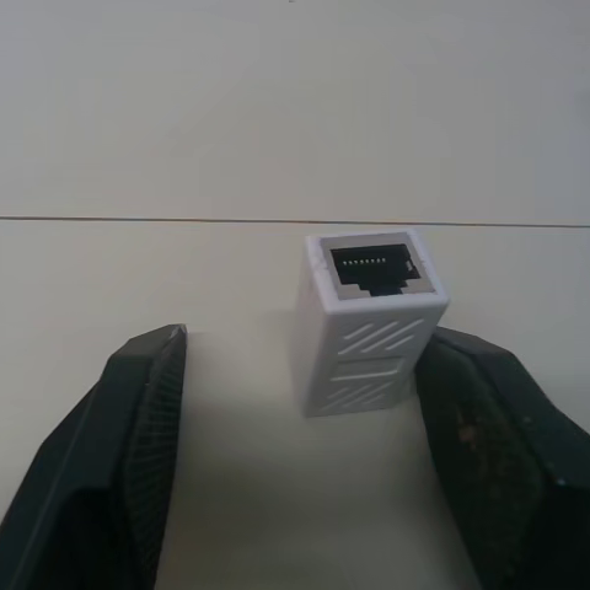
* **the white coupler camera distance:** 8 cm
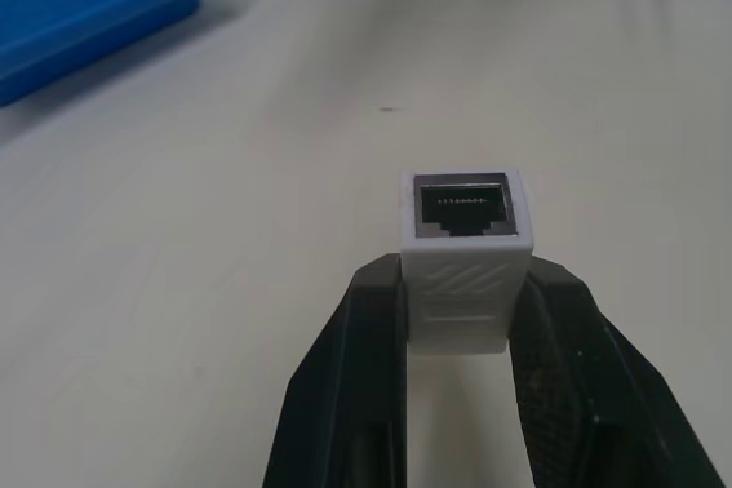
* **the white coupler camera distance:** 8 cm
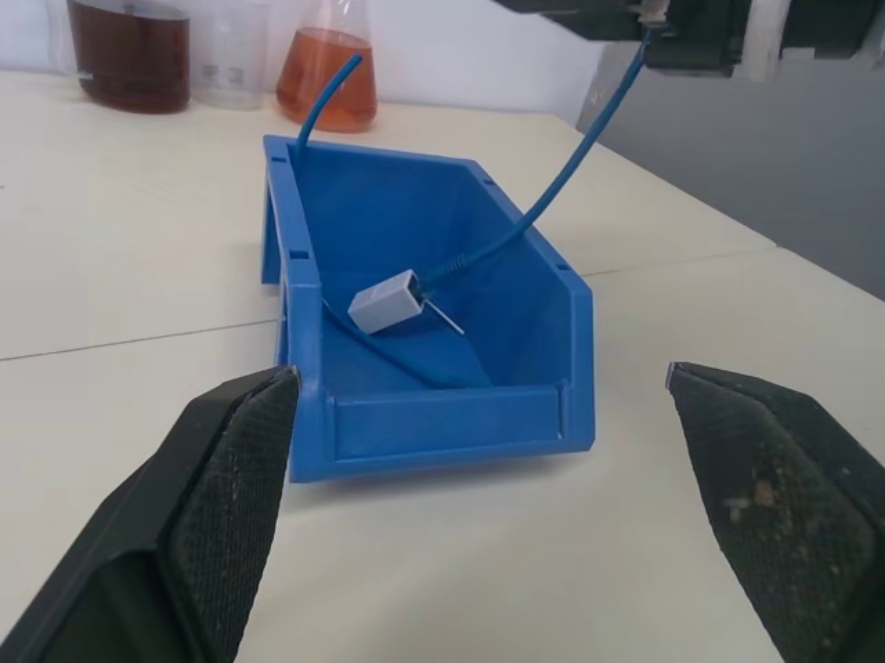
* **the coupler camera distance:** 28 cm
